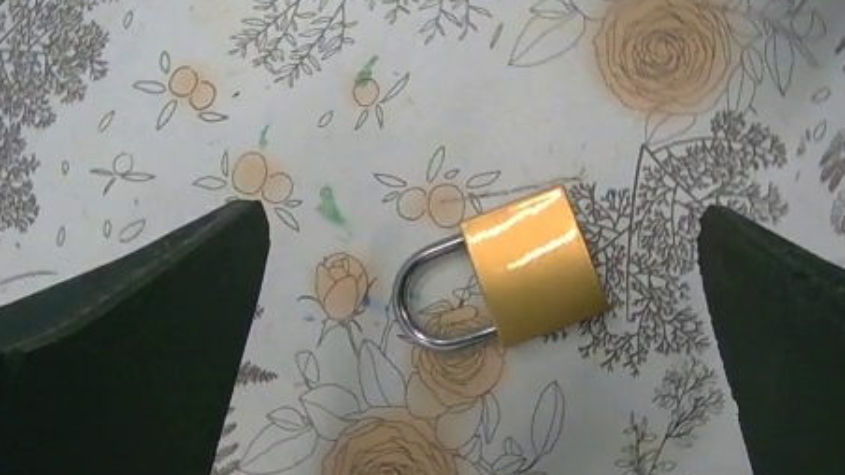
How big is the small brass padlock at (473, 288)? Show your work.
Physical size ≈ 5.8 cm
Opposite edges: (397, 317), (586, 246)
Apparent size = √((586 - 397)² + (317 - 246)²) = 202 px
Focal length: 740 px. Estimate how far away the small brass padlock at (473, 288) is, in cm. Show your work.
Depth = focal length × physical size / apparent size = 740 × 5.8 / 202 = 21.2 cm
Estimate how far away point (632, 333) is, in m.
0.20
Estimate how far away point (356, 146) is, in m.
0.22
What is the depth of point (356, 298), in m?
0.21
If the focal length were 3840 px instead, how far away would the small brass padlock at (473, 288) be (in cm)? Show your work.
Depth = focal length × physical size / apparent size = 3840 × 5.8 / 202 = 110.3 cm
